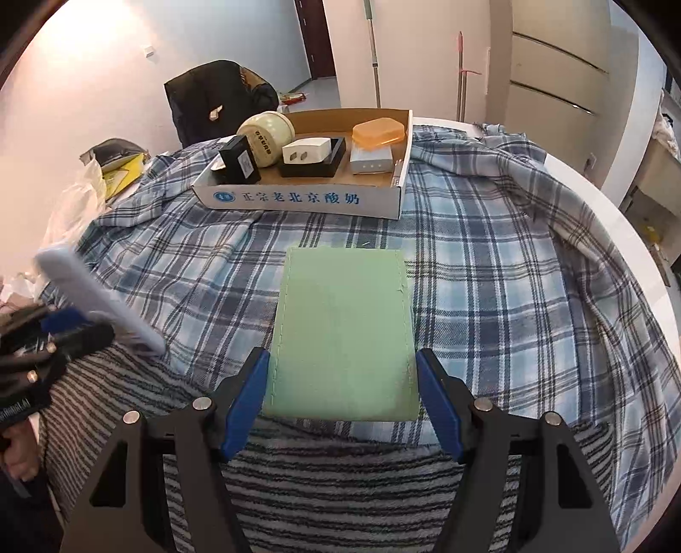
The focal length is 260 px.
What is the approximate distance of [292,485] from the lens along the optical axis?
0.104 metres

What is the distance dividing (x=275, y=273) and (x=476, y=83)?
164.8 cm

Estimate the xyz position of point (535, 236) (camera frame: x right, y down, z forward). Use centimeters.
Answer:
(18.9, -4.0, 20.1)

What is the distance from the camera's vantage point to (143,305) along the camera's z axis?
0.721 ft

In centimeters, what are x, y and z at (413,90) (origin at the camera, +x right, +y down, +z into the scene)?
(43.6, -112.0, 123.8)

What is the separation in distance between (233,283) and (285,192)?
0.097 meters

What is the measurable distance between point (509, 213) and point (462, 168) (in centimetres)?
7.9

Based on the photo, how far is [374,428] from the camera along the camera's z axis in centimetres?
13.9

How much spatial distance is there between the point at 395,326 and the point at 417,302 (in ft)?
0.223

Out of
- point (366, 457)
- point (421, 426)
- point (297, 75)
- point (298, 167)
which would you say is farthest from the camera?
point (297, 75)

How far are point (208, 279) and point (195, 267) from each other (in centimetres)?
3.6

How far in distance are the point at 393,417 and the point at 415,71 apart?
167.8cm

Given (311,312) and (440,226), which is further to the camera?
(440,226)

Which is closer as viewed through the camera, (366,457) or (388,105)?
(366,457)

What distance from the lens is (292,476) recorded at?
4.27 inches

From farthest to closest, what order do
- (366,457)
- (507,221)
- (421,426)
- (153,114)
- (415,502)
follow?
(153,114) > (507,221) > (421,426) > (366,457) > (415,502)

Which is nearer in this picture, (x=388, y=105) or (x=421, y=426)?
(x=421, y=426)

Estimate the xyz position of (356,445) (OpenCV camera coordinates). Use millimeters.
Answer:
(9, 91, 120)

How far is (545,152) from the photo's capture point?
0.240 meters

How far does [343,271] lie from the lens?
0.143 meters

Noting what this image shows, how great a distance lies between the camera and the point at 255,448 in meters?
0.121

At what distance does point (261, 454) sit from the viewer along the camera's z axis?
0.119 meters

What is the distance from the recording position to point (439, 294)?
0.186 m
